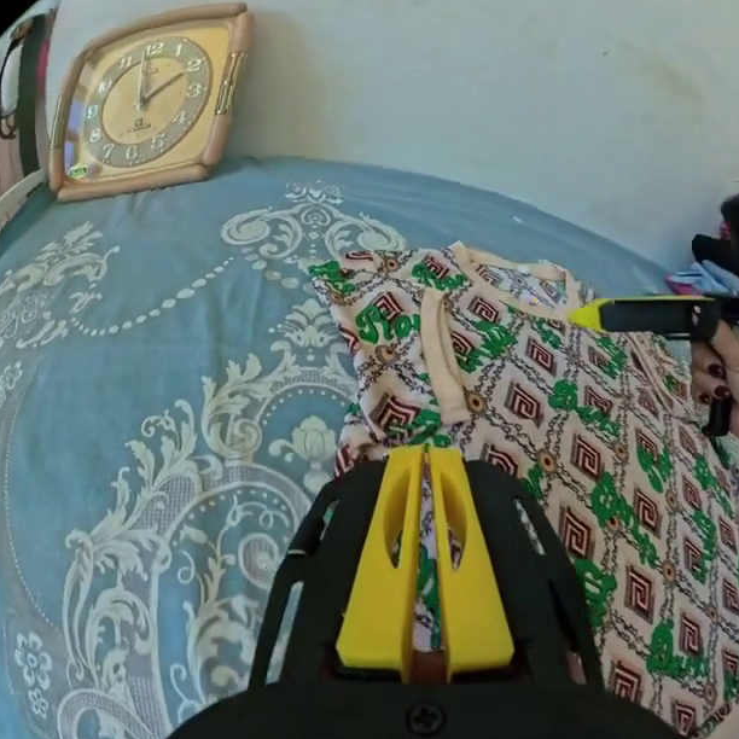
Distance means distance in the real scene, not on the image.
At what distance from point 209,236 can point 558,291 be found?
460 mm

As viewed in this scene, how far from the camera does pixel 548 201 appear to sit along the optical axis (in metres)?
0.686

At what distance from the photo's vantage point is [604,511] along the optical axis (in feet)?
0.734

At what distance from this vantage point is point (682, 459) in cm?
27.9

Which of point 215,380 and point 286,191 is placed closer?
point 215,380

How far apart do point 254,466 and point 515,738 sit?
0.210 metres

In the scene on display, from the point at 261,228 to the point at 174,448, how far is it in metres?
0.304

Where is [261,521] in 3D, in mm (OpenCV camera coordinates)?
(-69, 87, 190)

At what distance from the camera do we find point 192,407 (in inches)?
9.32

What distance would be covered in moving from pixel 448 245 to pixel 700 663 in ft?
1.872

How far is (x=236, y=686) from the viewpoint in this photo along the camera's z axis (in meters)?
0.122

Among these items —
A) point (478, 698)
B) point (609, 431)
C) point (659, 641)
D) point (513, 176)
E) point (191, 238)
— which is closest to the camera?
point (478, 698)

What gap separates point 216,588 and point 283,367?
168 mm

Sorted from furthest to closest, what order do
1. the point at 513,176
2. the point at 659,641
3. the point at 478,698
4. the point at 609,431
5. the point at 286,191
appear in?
the point at 513,176
the point at 286,191
the point at 609,431
the point at 659,641
the point at 478,698

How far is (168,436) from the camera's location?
0.720 feet

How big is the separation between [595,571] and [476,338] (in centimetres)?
23.8

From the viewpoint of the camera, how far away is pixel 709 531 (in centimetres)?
21.7

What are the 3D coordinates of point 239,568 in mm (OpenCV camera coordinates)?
(-80, 108, 168)

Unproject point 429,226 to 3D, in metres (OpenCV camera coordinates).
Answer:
(0.080, -0.215, 0.494)

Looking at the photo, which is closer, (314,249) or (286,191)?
(314,249)

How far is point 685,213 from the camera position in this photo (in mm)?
624

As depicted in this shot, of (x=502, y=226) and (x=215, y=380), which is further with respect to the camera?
(x=502, y=226)

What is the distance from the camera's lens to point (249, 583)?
16.3 centimetres
